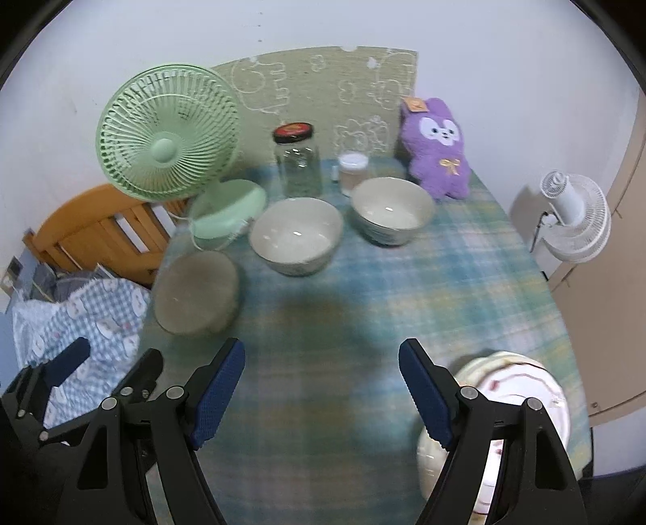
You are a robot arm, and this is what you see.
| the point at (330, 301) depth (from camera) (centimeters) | 33.9 |
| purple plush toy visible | Y. |
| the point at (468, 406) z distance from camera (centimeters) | 6.5 |
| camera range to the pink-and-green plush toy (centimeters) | Not found. |
